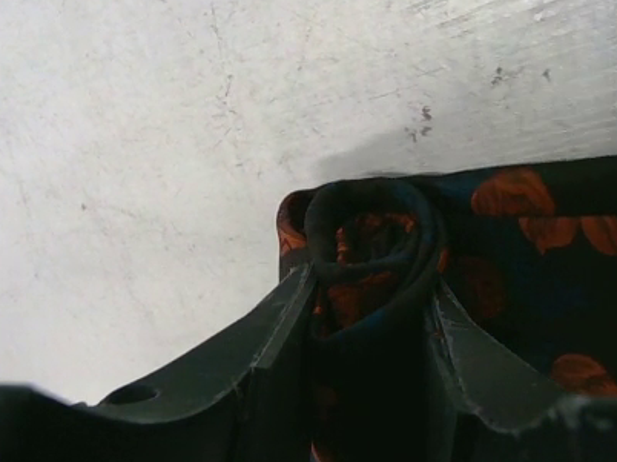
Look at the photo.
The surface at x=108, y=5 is 0 centimetres above the tabletop.
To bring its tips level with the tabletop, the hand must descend 3 centimetres.
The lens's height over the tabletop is 14 centimetres.
